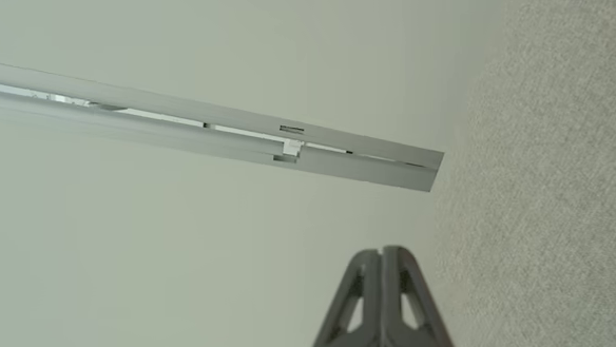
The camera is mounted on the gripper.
<question>Quick sanity check: the surface at column 115, row 220 more than 0.7 metres out from the camera?</question>
<answer>yes</answer>
<question>What's the camera depth reading for the surface at column 160, row 319?</question>
<answer>roughly 0.969 metres</answer>
<question>Please verify whether the lens is less than 1 metre from the surface at column 57, row 198.</question>
<answer>yes</answer>
<question>In this picture, how far from the camera is the surface at column 203, row 115?</question>
<answer>roughly 0.791 metres</answer>
<question>From the camera's viewpoint, is the surface at column 558, row 248 closer in than the surface at column 21, row 21?</question>
<answer>yes</answer>
<question>Let me know the depth of the surface at column 582, row 263.</question>
<answer>roughly 0.210 metres</answer>
<question>need distance the surface at column 203, row 115 to the surface at column 160, row 319</question>
<answer>roughly 0.412 metres</answer>
<question>How far does the surface at column 558, row 248 sit from the surface at column 57, row 198?</question>
<answer>roughly 0.804 metres</answer>
